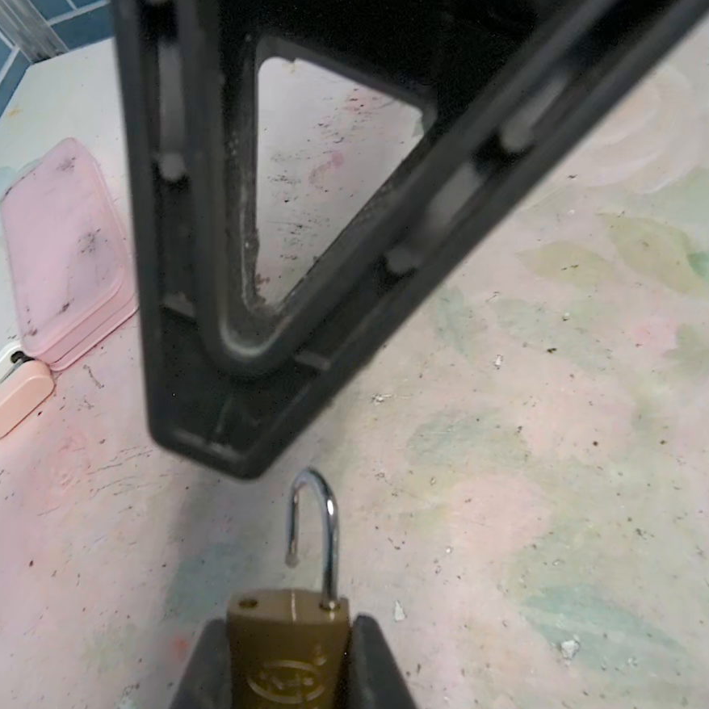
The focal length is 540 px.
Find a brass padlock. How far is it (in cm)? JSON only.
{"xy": [288, 628], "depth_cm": 8.8}
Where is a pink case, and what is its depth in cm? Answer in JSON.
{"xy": [68, 248], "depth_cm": 39.5}
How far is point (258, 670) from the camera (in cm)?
8.0
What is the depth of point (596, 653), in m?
0.195
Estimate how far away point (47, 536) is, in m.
0.324
